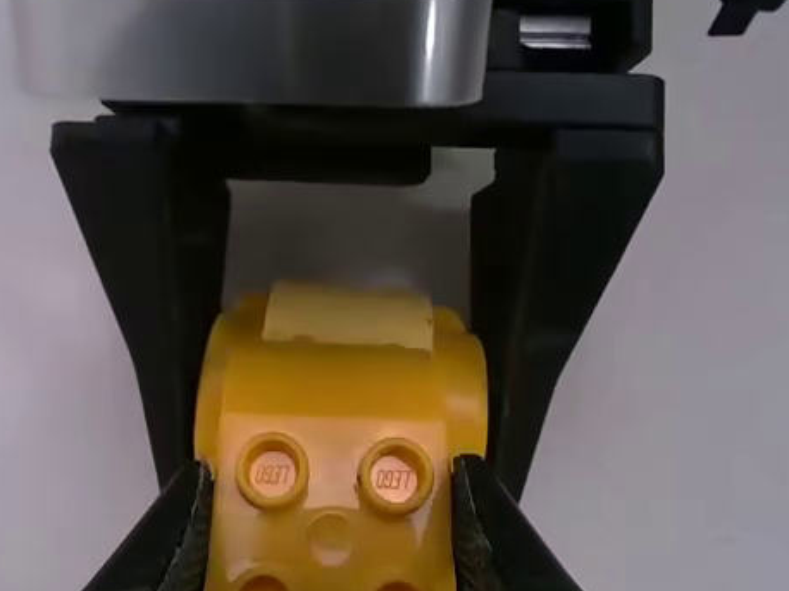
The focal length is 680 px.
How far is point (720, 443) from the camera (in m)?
0.15
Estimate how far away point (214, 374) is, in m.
0.11
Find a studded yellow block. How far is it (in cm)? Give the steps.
Position in the image: (341, 398)
Endpoints: (216, 474), (448, 474)
Apparent size = 448 - 216 = 232 px
Actual size ≈ 3.1 cm
Distance from the camera = focal length · actual size / apparent size = 680 · 3.1 / 232 = 9.1 cm
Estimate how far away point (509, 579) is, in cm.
6.5
